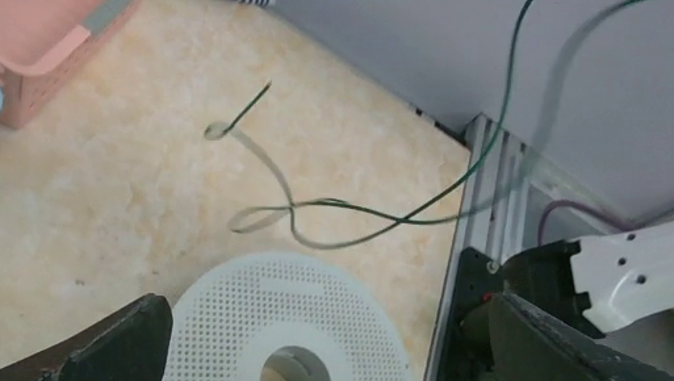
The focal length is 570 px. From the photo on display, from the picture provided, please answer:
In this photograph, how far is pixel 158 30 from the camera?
56.0 centimetres

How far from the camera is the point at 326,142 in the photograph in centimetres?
60.1

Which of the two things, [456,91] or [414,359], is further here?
[456,91]

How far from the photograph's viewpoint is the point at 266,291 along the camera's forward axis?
1.328 ft

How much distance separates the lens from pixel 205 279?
0.387 m

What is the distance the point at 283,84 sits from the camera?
60.9 centimetres

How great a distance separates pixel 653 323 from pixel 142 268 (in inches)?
24.81

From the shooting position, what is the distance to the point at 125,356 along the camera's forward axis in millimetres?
115

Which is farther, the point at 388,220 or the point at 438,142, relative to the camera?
the point at 438,142

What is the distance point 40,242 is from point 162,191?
0.346ft

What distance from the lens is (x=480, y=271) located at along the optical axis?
60.8cm

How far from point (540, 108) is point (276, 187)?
1.258 ft

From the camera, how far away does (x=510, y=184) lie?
717 millimetres

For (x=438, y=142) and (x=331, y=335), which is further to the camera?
(x=438, y=142)

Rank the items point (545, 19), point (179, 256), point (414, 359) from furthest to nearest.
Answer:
point (545, 19)
point (414, 359)
point (179, 256)

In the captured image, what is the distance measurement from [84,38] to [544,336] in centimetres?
39.7

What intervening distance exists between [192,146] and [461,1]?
14.02 inches

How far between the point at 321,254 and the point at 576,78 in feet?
1.287

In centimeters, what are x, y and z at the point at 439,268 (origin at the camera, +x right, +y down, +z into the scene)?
(10.7, 8.3, 59.4)

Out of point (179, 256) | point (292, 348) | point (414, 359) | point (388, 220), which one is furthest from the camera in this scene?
point (388, 220)

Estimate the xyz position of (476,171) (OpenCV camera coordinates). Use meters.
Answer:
(0.169, -0.022, 0.698)

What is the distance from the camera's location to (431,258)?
596 mm

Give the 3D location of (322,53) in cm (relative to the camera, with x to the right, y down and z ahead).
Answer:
(-1.7, -15.6, 66.6)
